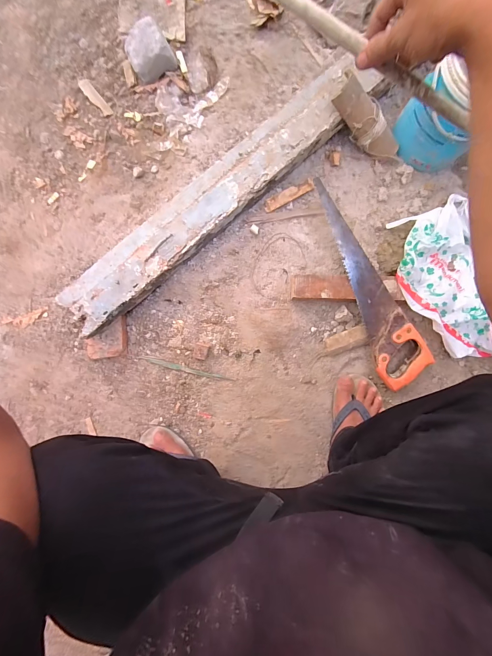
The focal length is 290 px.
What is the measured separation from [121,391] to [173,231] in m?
0.368

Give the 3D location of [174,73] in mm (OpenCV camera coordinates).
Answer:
(-176, -626, 718)

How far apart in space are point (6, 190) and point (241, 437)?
2.632 ft

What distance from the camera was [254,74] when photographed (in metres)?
0.693

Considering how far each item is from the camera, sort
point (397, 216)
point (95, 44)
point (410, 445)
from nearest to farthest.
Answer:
1. point (410, 445)
2. point (397, 216)
3. point (95, 44)

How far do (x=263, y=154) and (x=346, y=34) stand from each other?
313 mm

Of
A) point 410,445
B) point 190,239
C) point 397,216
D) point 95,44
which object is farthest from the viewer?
point 95,44

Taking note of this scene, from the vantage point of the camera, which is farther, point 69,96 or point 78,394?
point 69,96

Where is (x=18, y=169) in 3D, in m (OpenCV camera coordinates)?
(-0.552, -0.385, 0.714)

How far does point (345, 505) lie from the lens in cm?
34.4

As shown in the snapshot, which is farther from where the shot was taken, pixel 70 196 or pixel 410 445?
pixel 70 196

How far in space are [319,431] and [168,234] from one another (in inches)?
20.66

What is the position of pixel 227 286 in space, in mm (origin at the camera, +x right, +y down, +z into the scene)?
(-41, -91, 643)

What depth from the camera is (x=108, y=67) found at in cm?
73.4

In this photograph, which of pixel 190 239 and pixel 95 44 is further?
pixel 95 44

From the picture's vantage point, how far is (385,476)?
0.308m

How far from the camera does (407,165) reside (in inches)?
26.89

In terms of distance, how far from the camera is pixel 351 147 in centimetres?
67.7

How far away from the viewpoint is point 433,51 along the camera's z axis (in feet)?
0.820

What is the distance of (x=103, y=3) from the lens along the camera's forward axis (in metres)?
0.753

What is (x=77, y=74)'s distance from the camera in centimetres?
74.2

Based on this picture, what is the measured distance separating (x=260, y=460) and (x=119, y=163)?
752mm

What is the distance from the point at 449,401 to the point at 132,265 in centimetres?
56.2
